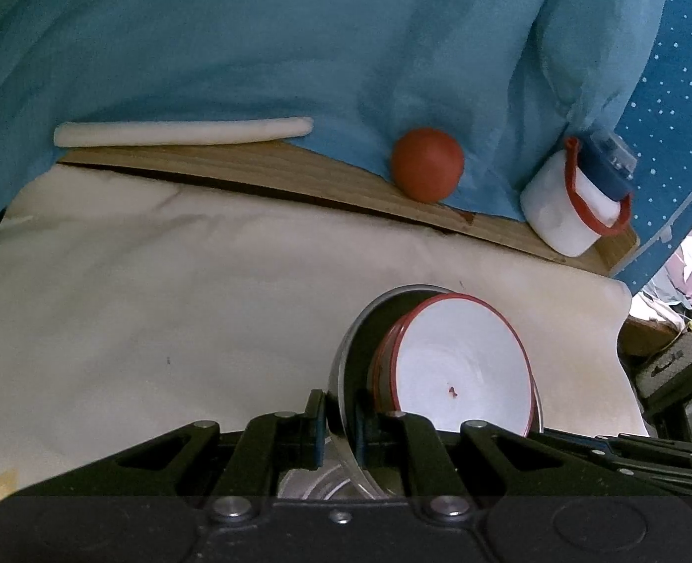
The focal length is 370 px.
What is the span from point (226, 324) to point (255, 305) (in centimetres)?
2.9

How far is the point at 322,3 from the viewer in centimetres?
24.1

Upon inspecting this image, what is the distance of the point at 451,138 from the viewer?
0.34 meters

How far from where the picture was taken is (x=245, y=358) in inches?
9.76

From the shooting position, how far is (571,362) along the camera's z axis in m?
0.39

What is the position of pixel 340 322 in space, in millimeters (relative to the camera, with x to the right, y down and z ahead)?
(-4, 33, 300)

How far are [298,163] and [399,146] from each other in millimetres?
99

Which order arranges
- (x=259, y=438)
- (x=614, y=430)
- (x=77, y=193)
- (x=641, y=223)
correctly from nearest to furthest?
1. (x=259, y=438)
2. (x=77, y=193)
3. (x=614, y=430)
4. (x=641, y=223)

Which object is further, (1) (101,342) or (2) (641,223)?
(2) (641,223)

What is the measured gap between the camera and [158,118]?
0.916ft

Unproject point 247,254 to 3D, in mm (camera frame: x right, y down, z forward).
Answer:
(-83, -23, 308)

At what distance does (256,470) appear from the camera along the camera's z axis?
71 millimetres

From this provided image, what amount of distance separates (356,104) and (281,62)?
0.09 meters

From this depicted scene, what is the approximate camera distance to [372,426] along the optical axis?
111 millimetres

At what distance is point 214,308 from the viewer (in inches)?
10.33

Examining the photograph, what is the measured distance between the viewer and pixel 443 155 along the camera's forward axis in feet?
1.07

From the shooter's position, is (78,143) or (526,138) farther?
(526,138)

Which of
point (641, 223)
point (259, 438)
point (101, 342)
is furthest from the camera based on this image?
point (641, 223)

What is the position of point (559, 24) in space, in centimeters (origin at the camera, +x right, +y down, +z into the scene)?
(17.9, -22.1, 22.1)

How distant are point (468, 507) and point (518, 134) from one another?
417mm

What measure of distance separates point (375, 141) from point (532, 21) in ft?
0.67

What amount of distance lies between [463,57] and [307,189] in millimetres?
189
